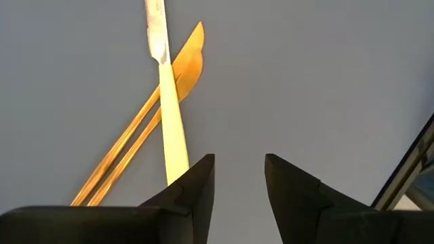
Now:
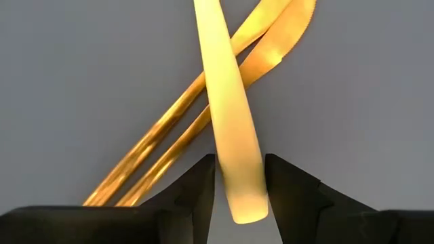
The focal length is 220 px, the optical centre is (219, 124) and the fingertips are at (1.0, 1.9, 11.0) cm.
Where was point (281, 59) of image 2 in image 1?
[192, 87]
